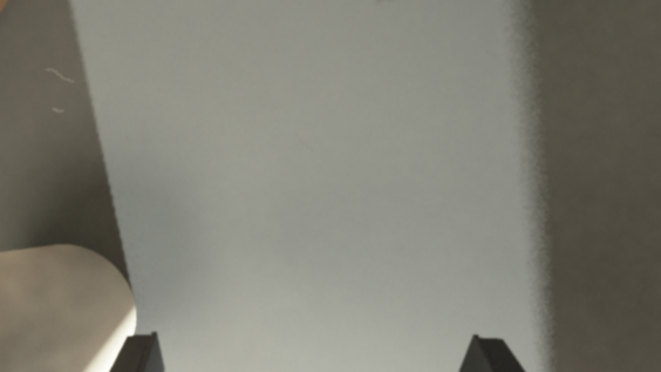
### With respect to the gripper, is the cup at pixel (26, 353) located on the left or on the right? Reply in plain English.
I'd say left.

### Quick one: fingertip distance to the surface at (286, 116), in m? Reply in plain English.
Approximately 0.090m.

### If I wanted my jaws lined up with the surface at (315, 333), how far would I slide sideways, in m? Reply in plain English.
Roughly 0.006m to the right.

